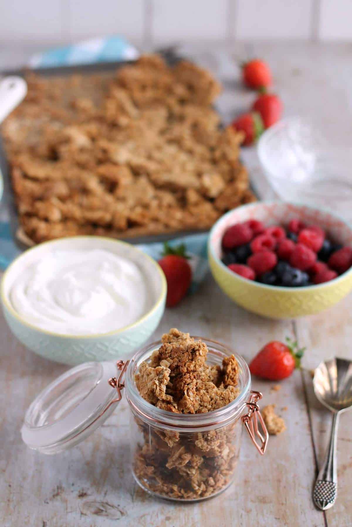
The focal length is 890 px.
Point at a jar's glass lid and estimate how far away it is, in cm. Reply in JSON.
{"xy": [70, 407], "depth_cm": 63.3}
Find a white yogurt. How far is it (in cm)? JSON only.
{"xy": [81, 292], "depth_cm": 71.8}
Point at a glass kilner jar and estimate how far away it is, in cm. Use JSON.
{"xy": [152, 428], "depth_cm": 59.3}
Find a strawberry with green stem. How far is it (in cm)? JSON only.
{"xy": [176, 273], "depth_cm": 78.3}
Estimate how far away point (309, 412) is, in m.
0.690
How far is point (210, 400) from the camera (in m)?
0.586
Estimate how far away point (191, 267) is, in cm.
82.1
